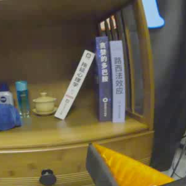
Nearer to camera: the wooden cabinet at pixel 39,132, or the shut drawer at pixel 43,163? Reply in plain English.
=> The shut drawer, it seems.
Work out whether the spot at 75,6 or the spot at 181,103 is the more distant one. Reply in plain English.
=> My answer is the spot at 181,103.
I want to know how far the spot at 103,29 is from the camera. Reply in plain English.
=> It's roughly 31.7 inches from the lens.
